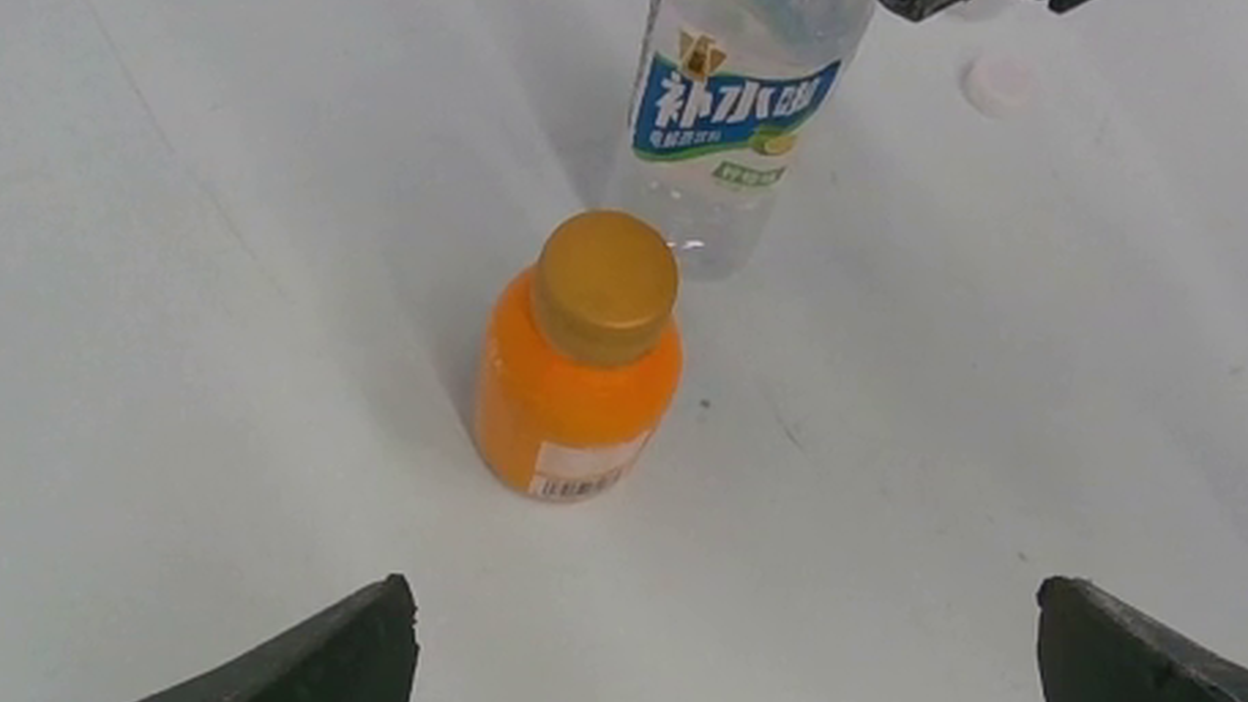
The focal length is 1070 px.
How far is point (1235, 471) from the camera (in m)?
0.49
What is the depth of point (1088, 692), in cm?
12.8
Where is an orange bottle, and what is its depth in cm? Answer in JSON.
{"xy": [583, 353], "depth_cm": 30.9}
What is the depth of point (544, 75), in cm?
46.3
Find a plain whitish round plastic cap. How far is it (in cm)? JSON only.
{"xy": [995, 83], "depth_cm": 53.5}
